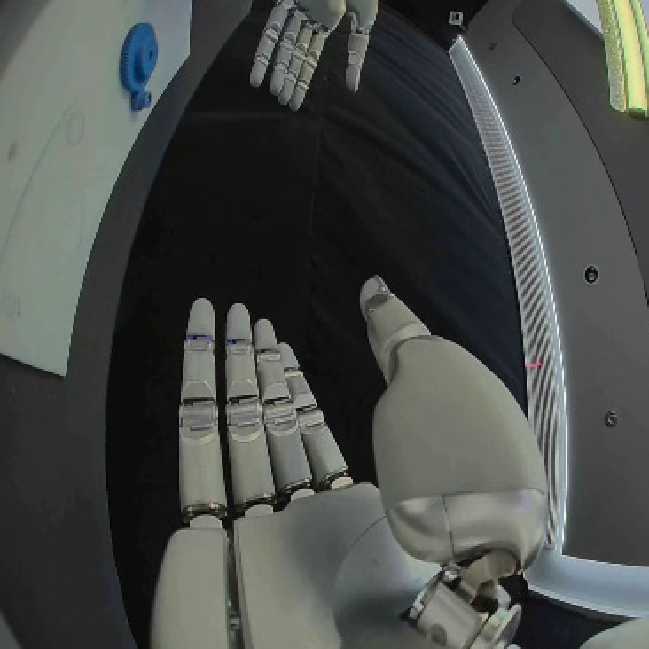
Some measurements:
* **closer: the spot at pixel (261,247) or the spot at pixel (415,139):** the spot at pixel (261,247)
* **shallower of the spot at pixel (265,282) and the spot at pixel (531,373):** the spot at pixel (265,282)
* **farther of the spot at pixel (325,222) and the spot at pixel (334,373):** the spot at pixel (325,222)
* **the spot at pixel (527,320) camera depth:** 107.6 cm
